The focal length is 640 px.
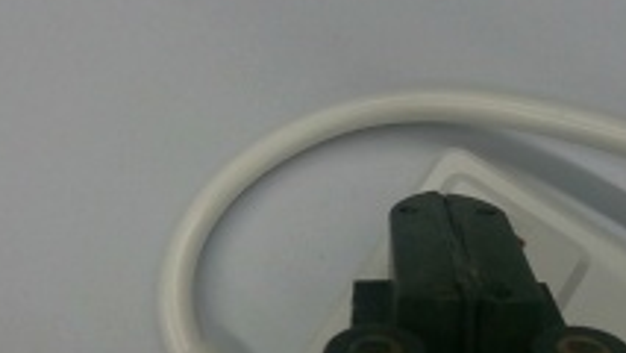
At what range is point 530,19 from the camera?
0.479 feet

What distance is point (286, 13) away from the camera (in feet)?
0.51

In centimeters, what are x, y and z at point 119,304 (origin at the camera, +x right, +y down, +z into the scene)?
(-4.1, 2.8, 14.2)

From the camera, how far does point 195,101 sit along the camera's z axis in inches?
6.04

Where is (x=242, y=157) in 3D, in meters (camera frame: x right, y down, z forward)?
(-0.014, -0.004, 0.139)

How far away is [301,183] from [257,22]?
43 millimetres

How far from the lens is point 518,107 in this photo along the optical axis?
0.13m

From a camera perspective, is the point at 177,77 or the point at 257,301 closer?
the point at 257,301

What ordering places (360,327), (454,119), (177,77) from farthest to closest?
(177,77) > (454,119) > (360,327)

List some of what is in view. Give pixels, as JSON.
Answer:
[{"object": "white cord", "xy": [189, 236]}]

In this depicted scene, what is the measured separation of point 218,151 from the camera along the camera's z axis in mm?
149

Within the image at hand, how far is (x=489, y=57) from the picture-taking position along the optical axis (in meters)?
0.14

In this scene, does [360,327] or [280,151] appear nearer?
[360,327]

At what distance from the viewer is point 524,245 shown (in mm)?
104

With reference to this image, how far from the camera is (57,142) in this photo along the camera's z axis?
15.6 centimetres

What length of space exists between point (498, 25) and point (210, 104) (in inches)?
2.73

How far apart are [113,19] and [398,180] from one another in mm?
81

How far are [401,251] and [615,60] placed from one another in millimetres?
89
